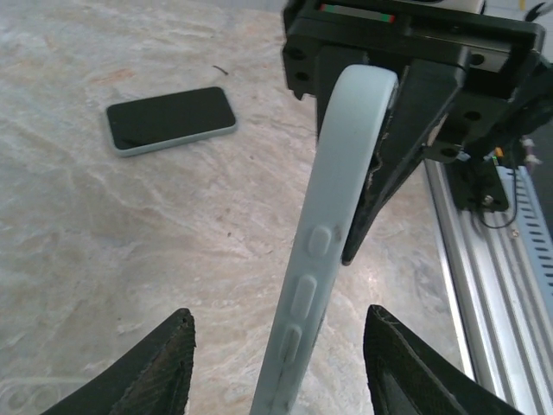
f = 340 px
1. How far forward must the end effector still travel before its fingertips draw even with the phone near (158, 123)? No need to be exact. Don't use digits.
Three hundred thirty millimetres.
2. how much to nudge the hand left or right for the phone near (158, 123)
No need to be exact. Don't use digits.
One hundred forty-one millimetres left.
